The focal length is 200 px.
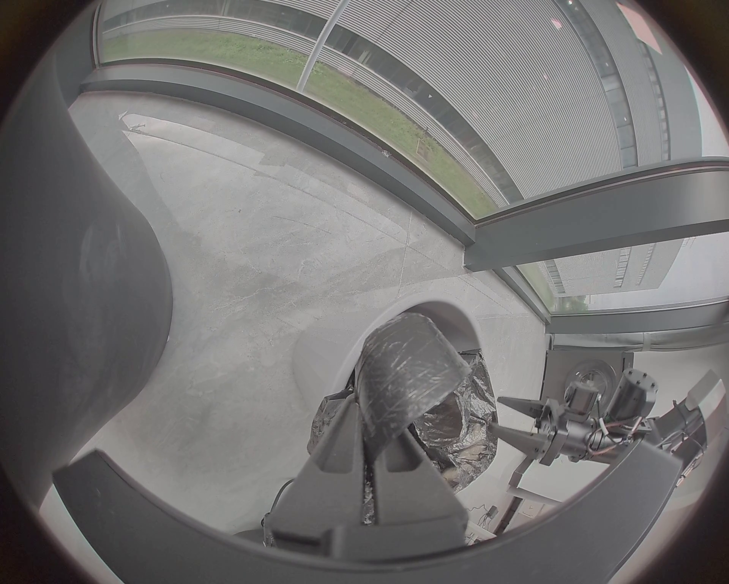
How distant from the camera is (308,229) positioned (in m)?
0.353

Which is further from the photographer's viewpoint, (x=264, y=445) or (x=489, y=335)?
(x=489, y=335)

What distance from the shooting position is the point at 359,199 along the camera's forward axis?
1.363ft

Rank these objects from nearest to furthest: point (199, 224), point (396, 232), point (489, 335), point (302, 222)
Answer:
1. point (199, 224)
2. point (302, 222)
3. point (396, 232)
4. point (489, 335)

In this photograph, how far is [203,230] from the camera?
0.258m

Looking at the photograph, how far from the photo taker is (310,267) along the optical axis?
1.156 feet

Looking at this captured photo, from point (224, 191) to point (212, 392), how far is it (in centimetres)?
34.1

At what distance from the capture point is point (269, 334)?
0.308 metres

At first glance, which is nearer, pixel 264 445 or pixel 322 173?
pixel 264 445

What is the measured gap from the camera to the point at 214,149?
0.257 m

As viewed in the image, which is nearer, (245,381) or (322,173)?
(245,381)

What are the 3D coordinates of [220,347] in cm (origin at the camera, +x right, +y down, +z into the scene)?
(-23.3, 8.5, 26.5)

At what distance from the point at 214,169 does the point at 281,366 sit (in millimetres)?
377

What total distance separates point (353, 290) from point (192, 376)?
329mm

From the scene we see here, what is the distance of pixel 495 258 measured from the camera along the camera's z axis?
19.97 inches

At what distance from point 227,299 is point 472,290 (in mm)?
681

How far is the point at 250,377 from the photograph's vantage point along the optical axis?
0.285 m

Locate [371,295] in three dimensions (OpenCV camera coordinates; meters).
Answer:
(0.013, 0.003, 0.417)

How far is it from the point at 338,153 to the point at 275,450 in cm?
61.6

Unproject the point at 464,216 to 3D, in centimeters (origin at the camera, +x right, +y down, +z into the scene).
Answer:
(31.2, -24.7, 55.8)

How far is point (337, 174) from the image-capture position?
39.0 centimetres

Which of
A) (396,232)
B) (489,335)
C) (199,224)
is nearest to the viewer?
(199,224)

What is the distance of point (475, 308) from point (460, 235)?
0.848 ft
